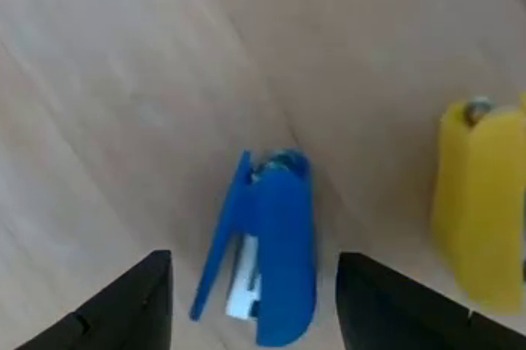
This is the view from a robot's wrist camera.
Suppose the yellow stapler seen at <513, 215> gets nudged to the left in the picture; would it end up more centred?
Answer: yes
From the camera's view, does putting your hand on the right side of the yellow stapler seen at <513, 215> and pushing move the yellow stapler seen at <513, 215> toward the blue stapler seen at <267, 206>?
Answer: yes
